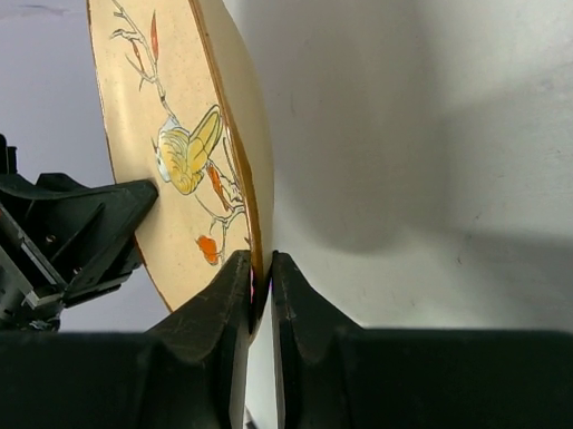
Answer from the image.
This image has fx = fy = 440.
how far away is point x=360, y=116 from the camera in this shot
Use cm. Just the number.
16.5
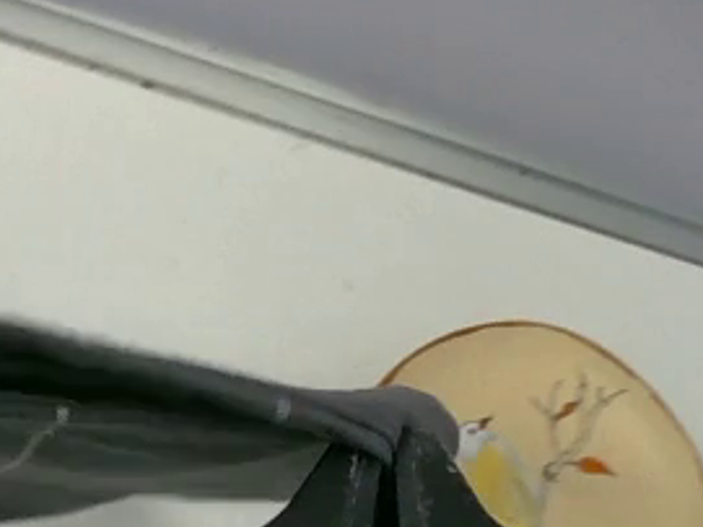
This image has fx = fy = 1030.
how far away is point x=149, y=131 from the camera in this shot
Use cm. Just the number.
61.6
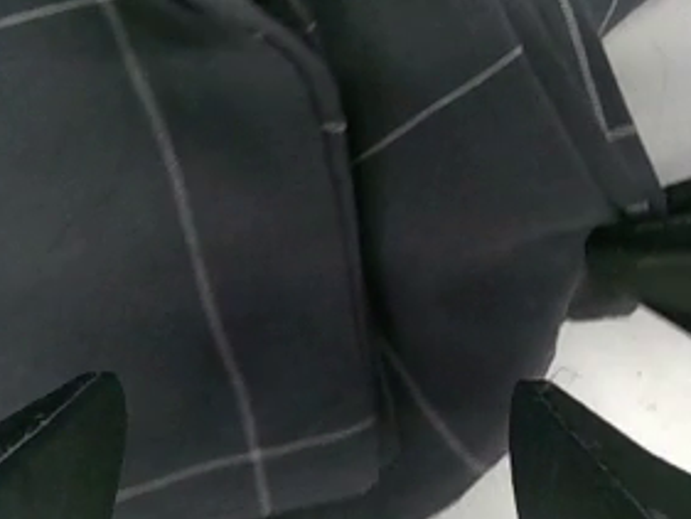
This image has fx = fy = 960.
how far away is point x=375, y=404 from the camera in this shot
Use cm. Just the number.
19.3
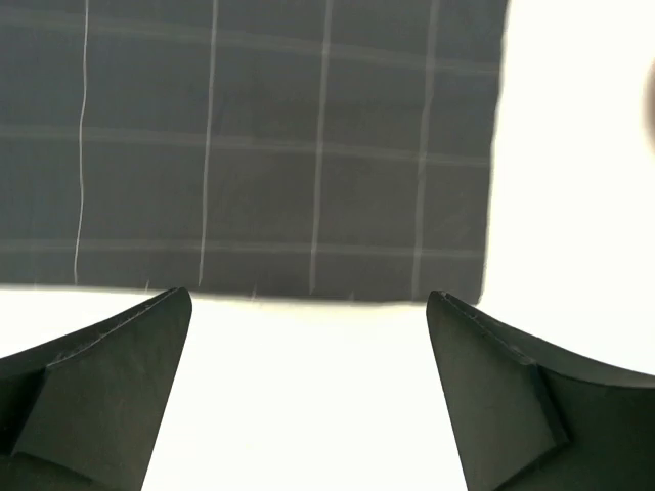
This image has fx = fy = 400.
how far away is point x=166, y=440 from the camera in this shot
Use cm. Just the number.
35.0
